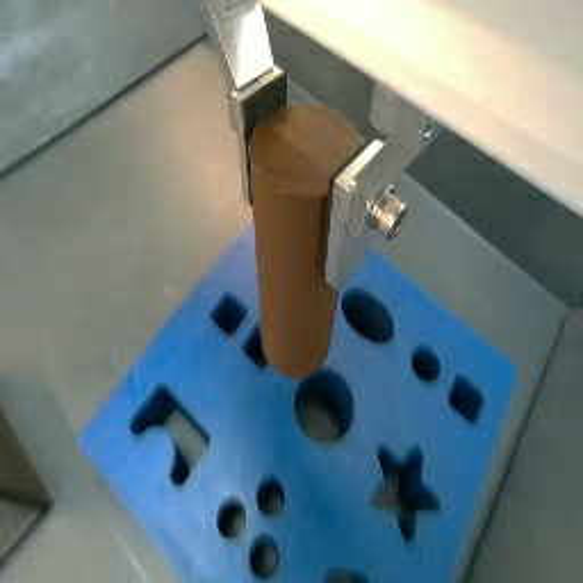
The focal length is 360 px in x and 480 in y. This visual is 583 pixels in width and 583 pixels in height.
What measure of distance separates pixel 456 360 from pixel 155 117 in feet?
1.276

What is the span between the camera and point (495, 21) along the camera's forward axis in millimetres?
61

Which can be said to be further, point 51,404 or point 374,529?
point 51,404

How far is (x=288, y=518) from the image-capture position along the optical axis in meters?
0.224

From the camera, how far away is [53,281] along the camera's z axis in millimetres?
341

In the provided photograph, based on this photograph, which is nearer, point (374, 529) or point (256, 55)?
point (256, 55)

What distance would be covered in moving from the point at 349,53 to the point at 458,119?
2.7cm

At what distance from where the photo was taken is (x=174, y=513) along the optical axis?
0.222m

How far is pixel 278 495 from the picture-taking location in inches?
10.07

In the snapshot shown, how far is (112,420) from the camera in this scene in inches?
9.57

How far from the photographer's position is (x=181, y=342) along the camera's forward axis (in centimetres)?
26.7

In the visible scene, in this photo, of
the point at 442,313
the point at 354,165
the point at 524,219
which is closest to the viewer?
the point at 354,165

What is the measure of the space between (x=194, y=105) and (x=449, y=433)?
0.393 metres

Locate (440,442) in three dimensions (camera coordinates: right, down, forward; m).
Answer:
(0.109, 0.079, 0.246)

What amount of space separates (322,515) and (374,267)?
6.01 inches

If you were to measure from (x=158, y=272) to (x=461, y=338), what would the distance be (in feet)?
0.906

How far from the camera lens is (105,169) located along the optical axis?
1.307ft

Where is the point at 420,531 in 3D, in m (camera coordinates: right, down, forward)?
(0.086, 0.115, 0.224)

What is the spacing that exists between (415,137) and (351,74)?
1.154ft

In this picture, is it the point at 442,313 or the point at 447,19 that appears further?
the point at 442,313

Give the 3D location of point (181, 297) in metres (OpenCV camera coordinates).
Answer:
(-0.099, 0.004, 0.339)

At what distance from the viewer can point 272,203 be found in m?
0.121

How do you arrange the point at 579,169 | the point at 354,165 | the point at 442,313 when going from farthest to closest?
the point at 442,313, the point at 354,165, the point at 579,169
